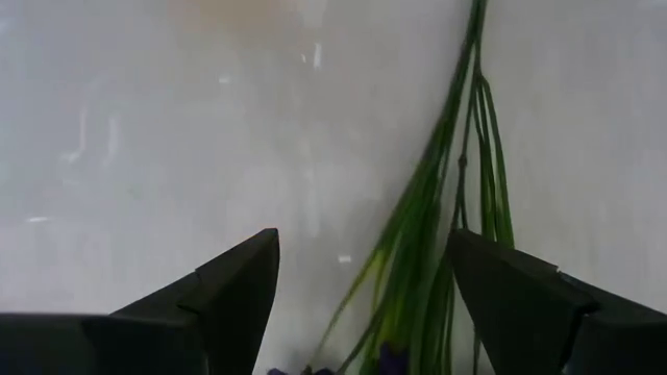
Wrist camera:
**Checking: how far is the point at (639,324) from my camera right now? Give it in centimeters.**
Looks like 4.8 centimeters.

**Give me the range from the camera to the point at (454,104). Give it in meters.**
About 0.160 meters.

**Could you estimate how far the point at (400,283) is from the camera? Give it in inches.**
6.0 inches from the camera.

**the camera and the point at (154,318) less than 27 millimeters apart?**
nope

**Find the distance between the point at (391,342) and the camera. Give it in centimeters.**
Roughly 14.9 centimeters from the viewpoint.

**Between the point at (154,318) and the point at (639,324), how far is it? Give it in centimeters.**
About 7.5 centimeters, straight-line.

